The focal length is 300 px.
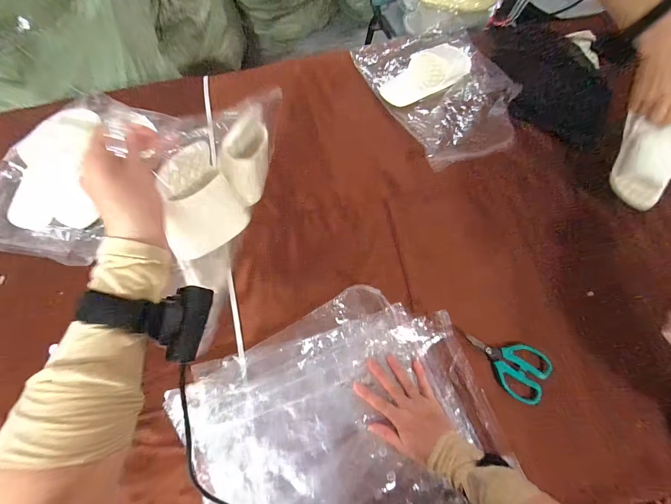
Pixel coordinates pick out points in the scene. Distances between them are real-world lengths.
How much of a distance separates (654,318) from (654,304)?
2.3 centimetres

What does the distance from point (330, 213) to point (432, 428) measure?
1.301 ft

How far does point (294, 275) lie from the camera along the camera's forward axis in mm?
548

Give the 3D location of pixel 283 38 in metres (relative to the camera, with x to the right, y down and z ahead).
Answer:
(-0.298, -1.213, 1.693)

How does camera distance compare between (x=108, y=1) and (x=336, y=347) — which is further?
(x=108, y=1)

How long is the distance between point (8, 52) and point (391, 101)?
38.30 inches

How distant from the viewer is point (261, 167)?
0.405m

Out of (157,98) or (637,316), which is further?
(157,98)

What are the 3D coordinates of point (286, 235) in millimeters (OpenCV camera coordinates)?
(-92, -32, 556)

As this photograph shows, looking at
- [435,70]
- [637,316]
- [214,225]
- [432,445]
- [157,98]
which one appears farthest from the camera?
[157,98]

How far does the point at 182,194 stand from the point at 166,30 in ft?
3.906

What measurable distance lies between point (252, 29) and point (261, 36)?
5.5cm

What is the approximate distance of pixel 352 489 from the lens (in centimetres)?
44.6

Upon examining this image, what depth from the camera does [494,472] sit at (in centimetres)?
37.5

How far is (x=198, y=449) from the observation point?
0.451m

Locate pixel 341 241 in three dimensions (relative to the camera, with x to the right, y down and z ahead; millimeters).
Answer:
(10, -20, 548)

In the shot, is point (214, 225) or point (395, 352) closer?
point (214, 225)

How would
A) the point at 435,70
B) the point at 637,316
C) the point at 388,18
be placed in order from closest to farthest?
the point at 637,316 < the point at 435,70 < the point at 388,18

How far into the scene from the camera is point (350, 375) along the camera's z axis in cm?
50.3

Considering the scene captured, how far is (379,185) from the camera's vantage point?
58.1cm

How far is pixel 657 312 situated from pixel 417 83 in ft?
2.031

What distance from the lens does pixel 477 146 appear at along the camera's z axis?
603 mm

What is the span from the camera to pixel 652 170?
0.550 meters
